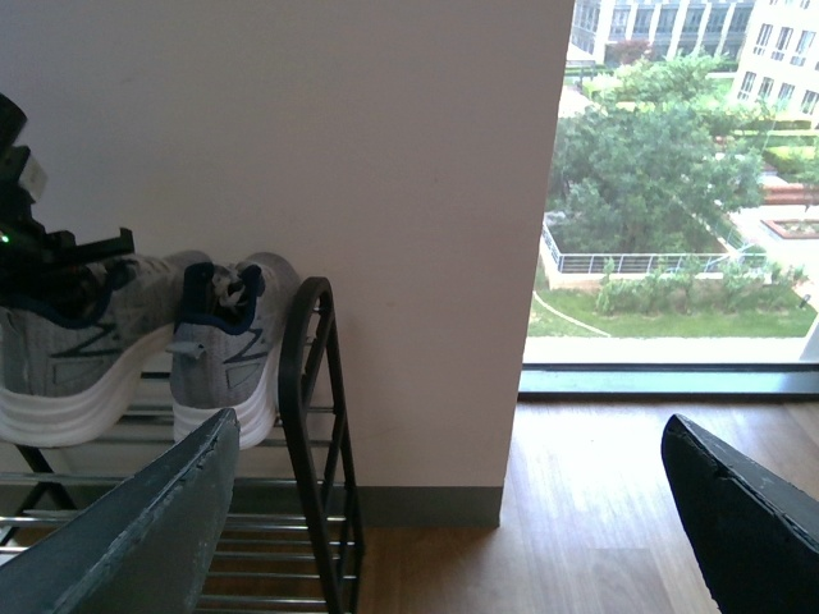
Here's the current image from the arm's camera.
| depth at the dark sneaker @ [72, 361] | 34.4 centimetres |
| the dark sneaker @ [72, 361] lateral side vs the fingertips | left |
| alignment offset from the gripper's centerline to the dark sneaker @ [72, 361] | 23.9 centimetres to the left, 13.1 centimetres down |
